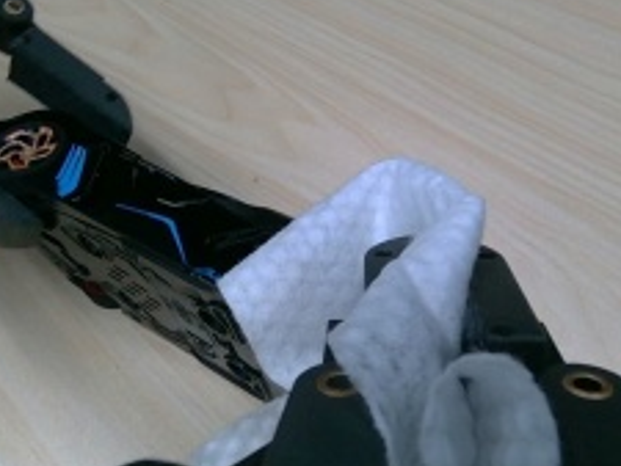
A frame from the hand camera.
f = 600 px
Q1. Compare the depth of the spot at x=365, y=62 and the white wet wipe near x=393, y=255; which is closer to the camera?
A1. Between the spot at x=365, y=62 and the white wet wipe near x=393, y=255, the lens is nearest to the white wet wipe near x=393, y=255.

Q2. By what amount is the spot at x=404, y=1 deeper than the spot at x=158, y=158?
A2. The front-to-back separation from the spot at x=158, y=158 back to the spot at x=404, y=1 is 6.1 cm.

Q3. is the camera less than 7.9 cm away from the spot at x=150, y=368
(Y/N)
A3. N

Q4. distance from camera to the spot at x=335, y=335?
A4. The distance from the camera to the spot at x=335, y=335 is 8.1 cm.

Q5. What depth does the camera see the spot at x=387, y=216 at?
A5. The camera is separated from the spot at x=387, y=216 by 11.1 cm.

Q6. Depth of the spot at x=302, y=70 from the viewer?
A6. The spot at x=302, y=70 is at a depth of 28.8 cm.

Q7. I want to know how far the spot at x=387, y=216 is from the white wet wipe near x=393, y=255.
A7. As the crow flies, the spot at x=387, y=216 to the white wet wipe near x=393, y=255 is 1.5 cm.

